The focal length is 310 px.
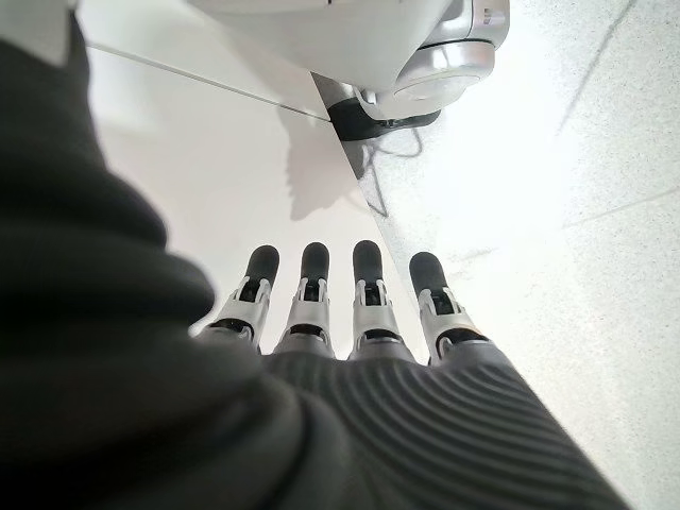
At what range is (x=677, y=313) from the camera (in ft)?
1.480

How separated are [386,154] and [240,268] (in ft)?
1.363

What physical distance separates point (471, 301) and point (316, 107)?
1.316 feet

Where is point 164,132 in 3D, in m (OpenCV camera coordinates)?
(-0.077, -0.065, 0.162)

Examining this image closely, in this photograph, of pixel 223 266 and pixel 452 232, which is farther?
pixel 452 232

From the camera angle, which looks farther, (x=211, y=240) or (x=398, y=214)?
(x=398, y=214)

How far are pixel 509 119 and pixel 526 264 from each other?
8.75 inches

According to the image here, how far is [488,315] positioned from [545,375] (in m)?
0.141

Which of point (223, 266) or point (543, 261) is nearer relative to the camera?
point (223, 266)

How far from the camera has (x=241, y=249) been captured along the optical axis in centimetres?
18.2

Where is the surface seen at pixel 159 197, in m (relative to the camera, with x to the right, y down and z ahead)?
(-0.070, -0.028, 0.144)

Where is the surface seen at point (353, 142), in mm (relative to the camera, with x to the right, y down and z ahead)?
(65, -193, 525)

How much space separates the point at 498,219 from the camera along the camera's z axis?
498 millimetres

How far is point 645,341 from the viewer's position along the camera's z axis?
0.476 m

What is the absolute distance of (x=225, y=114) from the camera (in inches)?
8.66

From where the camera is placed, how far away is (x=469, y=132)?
47.7cm

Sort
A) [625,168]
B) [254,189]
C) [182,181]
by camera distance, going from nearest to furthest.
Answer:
[182,181]
[254,189]
[625,168]

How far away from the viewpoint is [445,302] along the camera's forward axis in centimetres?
9.9

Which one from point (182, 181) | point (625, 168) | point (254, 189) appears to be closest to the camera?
point (182, 181)

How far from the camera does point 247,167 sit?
0.221 metres

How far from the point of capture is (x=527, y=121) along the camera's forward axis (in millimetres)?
454

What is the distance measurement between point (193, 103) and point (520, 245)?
50.9 centimetres

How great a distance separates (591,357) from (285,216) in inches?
22.57
